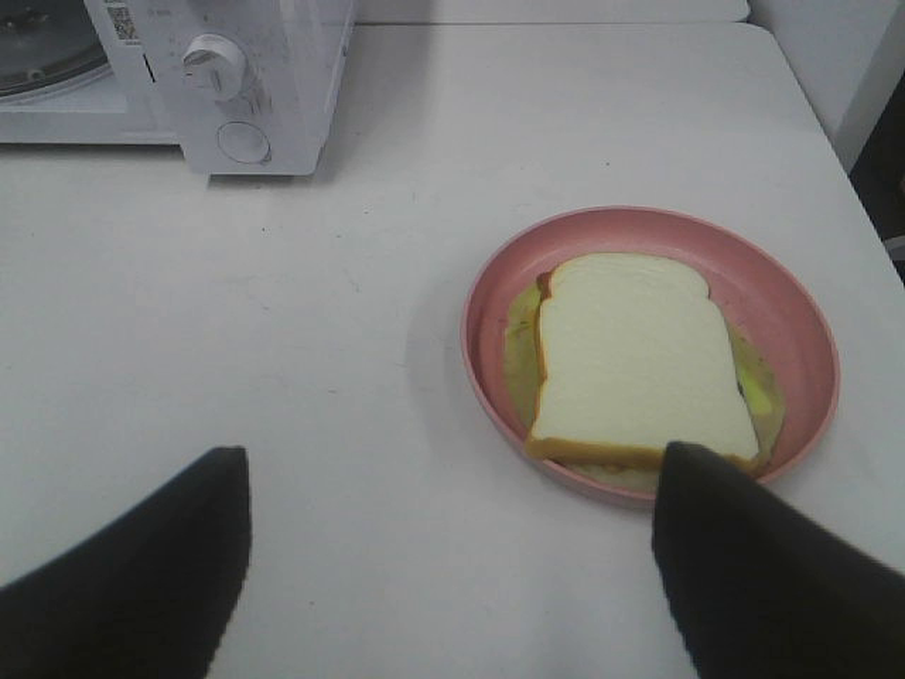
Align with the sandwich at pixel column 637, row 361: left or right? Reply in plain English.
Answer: Hmm, right.
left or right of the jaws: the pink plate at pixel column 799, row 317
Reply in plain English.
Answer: Right, that's it.
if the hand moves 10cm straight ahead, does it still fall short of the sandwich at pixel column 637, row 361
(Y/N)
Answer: Y
